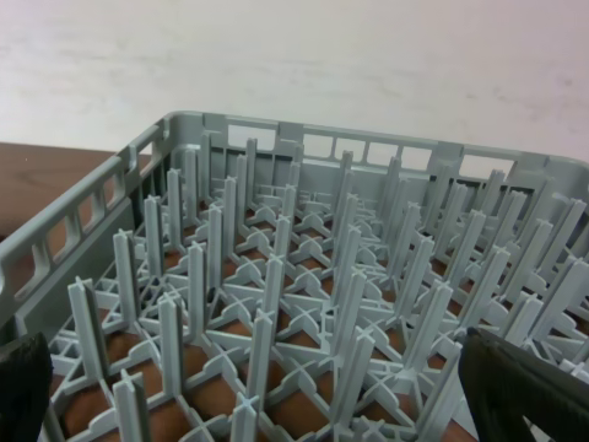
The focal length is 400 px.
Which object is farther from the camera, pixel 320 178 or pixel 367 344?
pixel 320 178

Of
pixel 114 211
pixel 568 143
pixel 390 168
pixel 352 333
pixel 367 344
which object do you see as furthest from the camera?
pixel 568 143

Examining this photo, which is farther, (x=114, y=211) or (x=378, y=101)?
(x=378, y=101)

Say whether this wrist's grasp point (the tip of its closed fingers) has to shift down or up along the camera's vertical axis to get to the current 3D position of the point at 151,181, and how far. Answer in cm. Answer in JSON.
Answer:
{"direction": "up", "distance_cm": 7.8}

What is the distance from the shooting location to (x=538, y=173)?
486 mm

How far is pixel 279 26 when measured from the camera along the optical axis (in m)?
0.518

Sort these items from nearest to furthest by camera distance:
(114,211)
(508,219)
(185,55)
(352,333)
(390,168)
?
(352,333) → (114,211) → (508,219) → (390,168) → (185,55)

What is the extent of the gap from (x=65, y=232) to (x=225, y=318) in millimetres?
141

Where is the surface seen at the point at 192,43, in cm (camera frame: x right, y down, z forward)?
(-13.8, -23.9, 52.3)

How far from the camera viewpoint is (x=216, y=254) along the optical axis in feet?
1.058

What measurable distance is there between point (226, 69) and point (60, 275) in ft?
1.231

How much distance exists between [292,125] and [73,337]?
1.074 feet

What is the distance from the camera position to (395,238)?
1.396 ft

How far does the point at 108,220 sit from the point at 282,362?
191mm

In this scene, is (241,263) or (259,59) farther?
(259,59)

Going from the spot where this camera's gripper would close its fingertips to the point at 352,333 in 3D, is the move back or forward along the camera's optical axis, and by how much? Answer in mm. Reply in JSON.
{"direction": "forward", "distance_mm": 178}

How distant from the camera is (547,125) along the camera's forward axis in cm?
59.9

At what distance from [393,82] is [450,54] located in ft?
0.260

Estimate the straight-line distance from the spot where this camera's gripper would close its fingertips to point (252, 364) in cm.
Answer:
14.7

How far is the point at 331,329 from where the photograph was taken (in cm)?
31.8

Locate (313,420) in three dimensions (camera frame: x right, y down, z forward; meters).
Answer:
(0.012, 0.127, 0.256)

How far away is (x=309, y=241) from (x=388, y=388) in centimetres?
16.1

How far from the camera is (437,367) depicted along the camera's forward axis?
0.999 ft

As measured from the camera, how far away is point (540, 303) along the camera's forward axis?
253 mm

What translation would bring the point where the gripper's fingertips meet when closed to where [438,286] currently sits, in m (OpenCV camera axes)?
(0.098, 0.007, 0.163)

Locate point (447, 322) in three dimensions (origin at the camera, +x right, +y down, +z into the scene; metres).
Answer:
(0.125, 0.083, 0.340)

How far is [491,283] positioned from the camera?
1.032 ft
